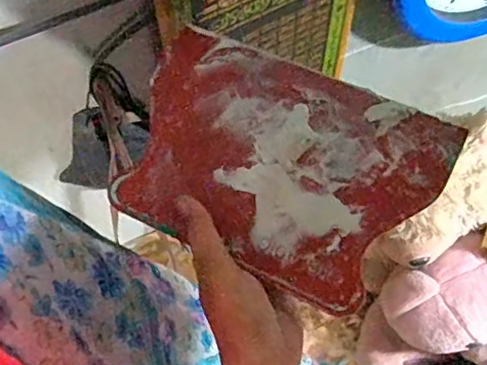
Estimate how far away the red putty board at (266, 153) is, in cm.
37.6
